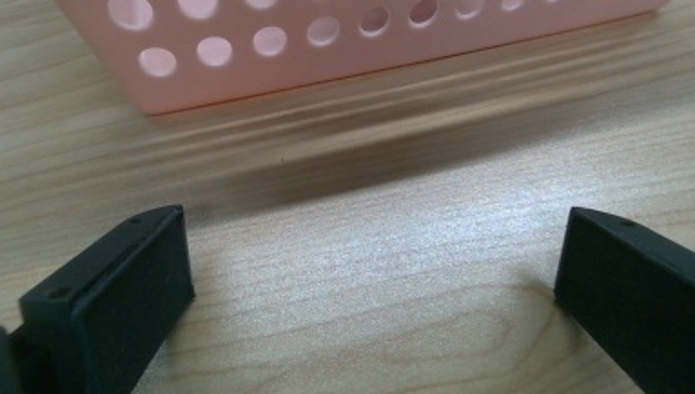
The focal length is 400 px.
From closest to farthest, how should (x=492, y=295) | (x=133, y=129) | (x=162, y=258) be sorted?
(x=162, y=258) < (x=492, y=295) < (x=133, y=129)

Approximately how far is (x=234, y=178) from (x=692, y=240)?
127 mm

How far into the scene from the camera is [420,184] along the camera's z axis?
0.11 meters

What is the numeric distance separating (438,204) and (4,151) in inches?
5.17

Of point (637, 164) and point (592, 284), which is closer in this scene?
point (592, 284)

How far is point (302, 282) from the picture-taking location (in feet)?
0.33

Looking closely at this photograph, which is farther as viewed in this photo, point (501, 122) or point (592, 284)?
point (501, 122)

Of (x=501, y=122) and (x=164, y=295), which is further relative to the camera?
(x=501, y=122)

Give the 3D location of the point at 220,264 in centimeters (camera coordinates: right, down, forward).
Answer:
(-3.3, 1.8, 10.2)

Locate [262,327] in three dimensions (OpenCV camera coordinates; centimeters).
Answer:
(-2.1, 3.2, 9.5)

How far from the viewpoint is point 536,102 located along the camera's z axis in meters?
0.13

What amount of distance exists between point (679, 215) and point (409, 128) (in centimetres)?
7.9

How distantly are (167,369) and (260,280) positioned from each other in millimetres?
29

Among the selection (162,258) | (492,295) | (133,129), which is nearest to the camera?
(162,258)

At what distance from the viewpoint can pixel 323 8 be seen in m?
0.10

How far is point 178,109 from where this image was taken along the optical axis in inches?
4.79

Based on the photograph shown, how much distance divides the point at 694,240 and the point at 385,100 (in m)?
0.09

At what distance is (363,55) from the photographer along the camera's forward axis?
0.12 metres

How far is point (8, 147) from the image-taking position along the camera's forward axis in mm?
118

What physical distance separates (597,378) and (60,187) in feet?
0.49

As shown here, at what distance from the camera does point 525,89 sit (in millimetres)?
132

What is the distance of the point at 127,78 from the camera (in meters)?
0.11

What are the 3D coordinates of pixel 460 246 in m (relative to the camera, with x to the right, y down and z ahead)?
(0.030, 0.013, 0.105)
